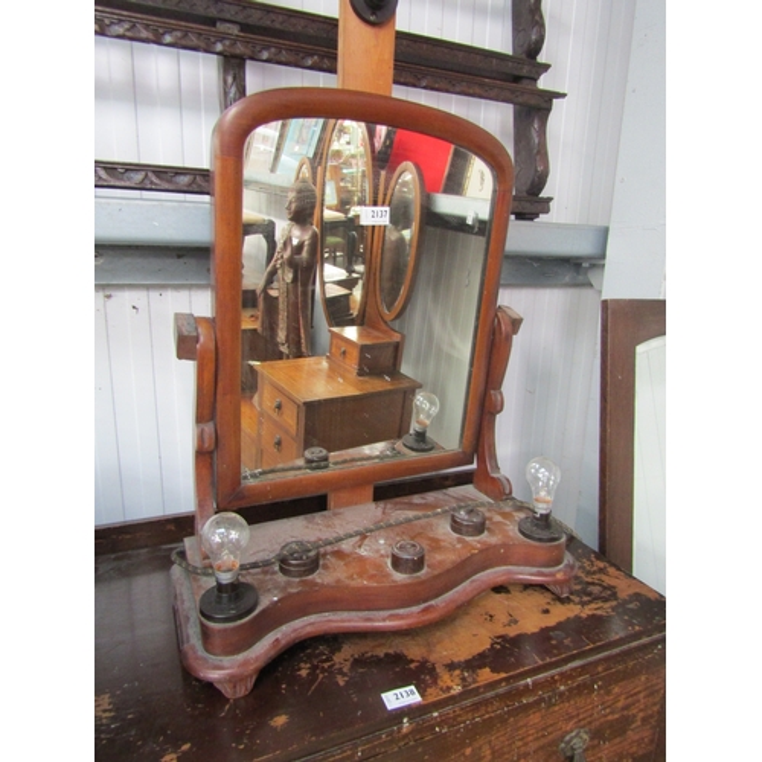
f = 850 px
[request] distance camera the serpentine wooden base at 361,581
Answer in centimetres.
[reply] 129.9 centimetres.
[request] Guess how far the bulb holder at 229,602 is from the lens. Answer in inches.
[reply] 47.4 inches.
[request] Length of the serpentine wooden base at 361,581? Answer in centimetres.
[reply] 60.8 centimetres.
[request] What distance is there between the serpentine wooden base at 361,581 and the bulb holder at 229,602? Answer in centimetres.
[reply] 20.8 centimetres.
